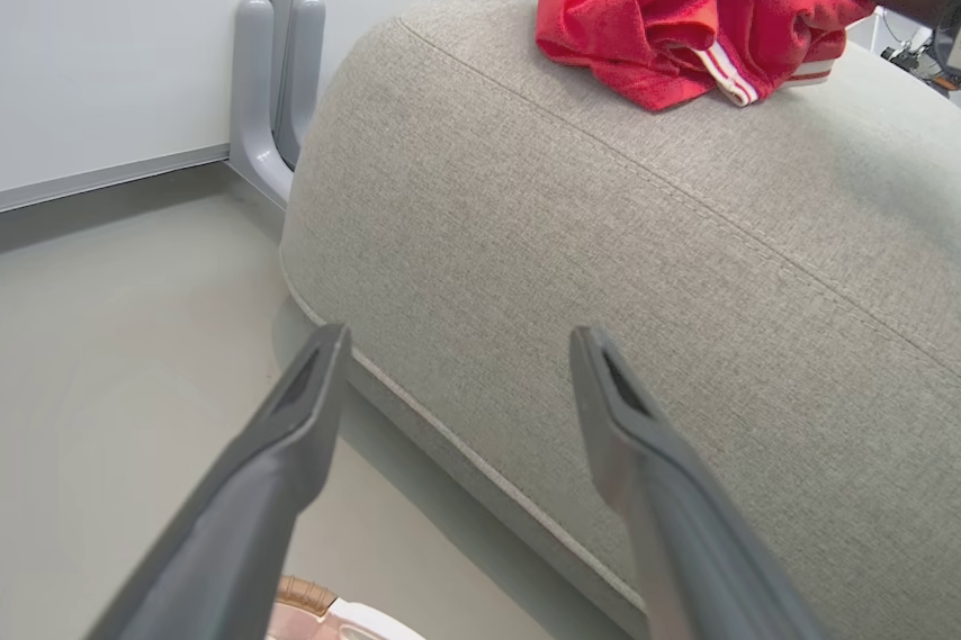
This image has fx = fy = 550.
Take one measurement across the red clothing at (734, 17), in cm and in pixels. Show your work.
Physical size: about 17.3 cm
Edge pixels: (538, 17), (861, 17)
Size in pixels = 861 - 538 = 323 px
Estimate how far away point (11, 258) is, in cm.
52.7
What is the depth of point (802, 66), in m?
0.315
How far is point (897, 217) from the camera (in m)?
0.271
